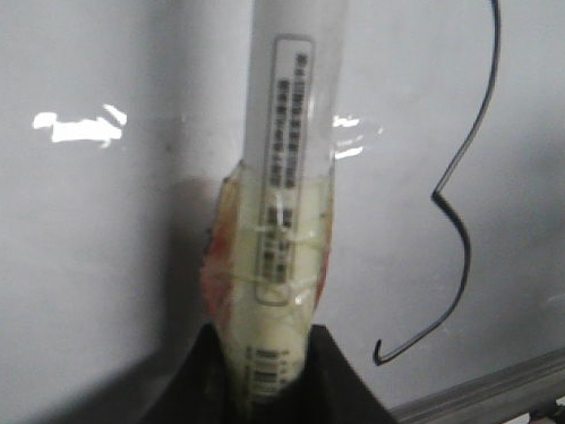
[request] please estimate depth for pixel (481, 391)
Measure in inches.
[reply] Roughly 8.4 inches from the viewpoint.
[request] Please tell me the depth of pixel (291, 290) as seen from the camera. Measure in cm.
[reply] 8.7 centimeters or so.
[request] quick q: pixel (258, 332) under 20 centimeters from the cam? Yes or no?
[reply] Yes.
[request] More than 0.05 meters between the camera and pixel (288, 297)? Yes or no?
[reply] Yes.
